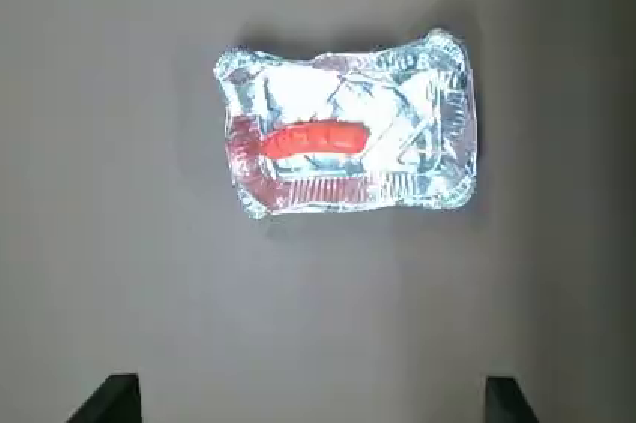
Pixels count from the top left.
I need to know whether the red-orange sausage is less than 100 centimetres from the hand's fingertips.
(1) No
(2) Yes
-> 2
